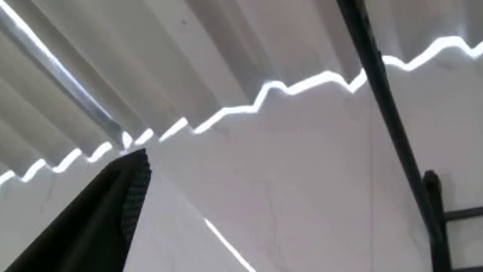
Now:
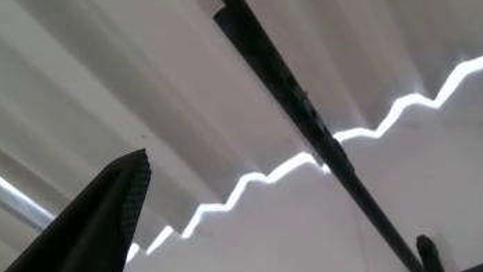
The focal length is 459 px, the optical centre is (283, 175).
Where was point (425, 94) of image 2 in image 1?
[466, 40]
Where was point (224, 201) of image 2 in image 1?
[251, 103]
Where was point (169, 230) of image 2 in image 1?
[184, 122]
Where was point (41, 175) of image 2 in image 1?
[76, 39]
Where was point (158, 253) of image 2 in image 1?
[172, 141]
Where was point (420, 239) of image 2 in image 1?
[428, 174]
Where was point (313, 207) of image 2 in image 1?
[331, 126]
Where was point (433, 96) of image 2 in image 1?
[473, 45]
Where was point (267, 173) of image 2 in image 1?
[290, 84]
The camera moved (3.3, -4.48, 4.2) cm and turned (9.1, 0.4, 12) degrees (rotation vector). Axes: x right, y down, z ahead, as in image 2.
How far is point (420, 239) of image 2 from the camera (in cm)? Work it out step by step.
Same point in image 1: (428, 174)
Lens distortion: small
With the camera's turn undone = (428, 174) rotated by (-9.1, -0.4, -12) degrees = (430, 217)
Disparity in y = 217 − 239 = -22 px
Pixels from centre = 217 − 175 = 42 px
Depth = (focal length × move down − pixels from centre × move ahead) / disparity = (459 × (-4.48) − 42 × 4.2) / (-22) = (-2056.32 − 176.4) / (-22) = -2232.72 / (-22) = 101.5 cm
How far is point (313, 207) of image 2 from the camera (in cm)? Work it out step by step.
Same point in image 1: (331, 126)
Lens distortion: small
With the camera's turn undone = (331, 126) rotated by (-9.1, -0.4, -12) degrees = (324, 190)
Disparity in y = 190 − 207 = -17 px
Pixels from centre = 190 − 175 = 15 px
Depth = (focal length × move down − pixels from centre × move ahead) / disparity = (459 × (-4.48) − 15 × 4.2) / (-17) = (-2056.32 − 63) / (-17) = -2119.32 / (-17) = 124.7 cm
